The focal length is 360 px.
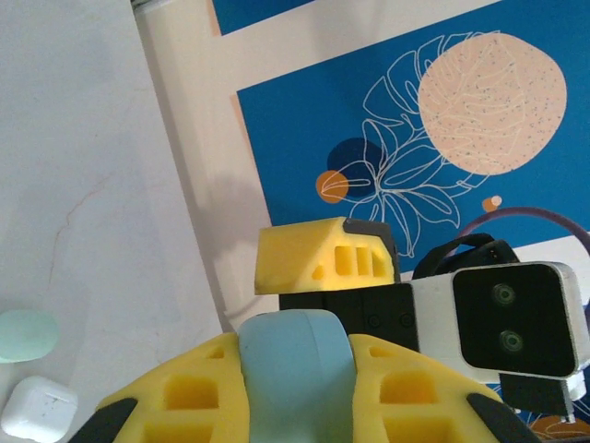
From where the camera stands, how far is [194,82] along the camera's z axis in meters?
0.720

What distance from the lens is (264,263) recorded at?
4.70 inches

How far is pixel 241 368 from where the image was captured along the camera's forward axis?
7.2cm

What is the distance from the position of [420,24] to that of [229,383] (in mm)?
719

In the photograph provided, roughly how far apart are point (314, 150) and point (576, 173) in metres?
0.453

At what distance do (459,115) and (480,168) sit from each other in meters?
0.100

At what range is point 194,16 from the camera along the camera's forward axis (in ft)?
2.323

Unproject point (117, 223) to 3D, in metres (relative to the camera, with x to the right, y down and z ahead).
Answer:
(-0.234, 0.004, 0.474)

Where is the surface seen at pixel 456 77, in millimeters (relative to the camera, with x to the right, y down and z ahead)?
(282, -250, 630)

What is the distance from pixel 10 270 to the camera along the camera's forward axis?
322 mm

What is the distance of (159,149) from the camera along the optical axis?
61.8 centimetres

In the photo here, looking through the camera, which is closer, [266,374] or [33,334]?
[266,374]

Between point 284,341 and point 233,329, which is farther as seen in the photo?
point 233,329

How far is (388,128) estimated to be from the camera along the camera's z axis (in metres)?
0.658

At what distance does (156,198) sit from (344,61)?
0.413 m

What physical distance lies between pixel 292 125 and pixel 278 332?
2.119ft

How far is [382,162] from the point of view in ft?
2.183

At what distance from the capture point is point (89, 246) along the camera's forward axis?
41.7 centimetres

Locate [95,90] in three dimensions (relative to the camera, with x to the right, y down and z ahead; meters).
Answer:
(-0.276, -0.179, 0.496)

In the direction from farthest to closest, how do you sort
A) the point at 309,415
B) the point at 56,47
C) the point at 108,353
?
the point at 56,47, the point at 108,353, the point at 309,415

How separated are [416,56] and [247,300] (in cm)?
55.8

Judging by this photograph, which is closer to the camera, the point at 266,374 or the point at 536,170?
the point at 266,374

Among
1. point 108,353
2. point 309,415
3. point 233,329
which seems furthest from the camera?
point 233,329
